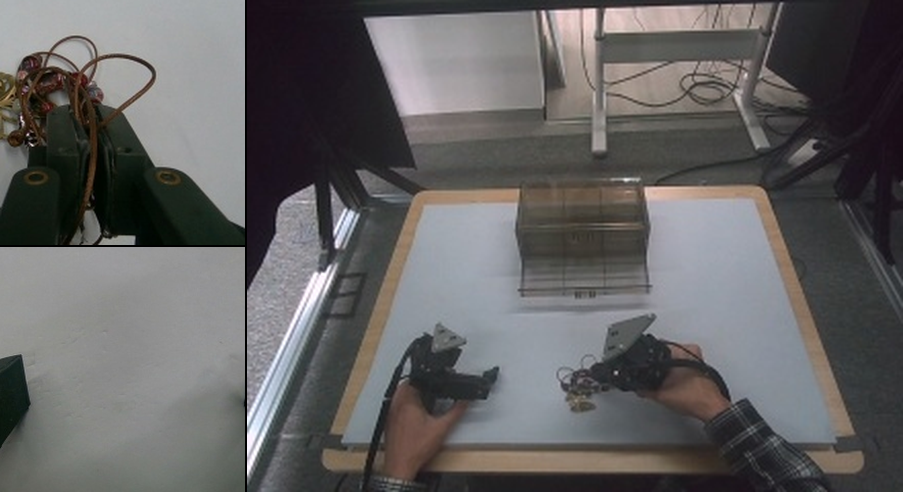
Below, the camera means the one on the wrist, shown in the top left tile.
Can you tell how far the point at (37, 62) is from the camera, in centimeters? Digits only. 14.1
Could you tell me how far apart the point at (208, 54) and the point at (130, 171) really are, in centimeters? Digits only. 10.9
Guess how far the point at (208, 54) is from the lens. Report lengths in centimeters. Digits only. 16.9
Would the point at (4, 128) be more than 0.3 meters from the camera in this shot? no
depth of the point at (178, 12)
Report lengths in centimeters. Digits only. 17.6
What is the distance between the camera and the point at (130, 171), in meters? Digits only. 0.082
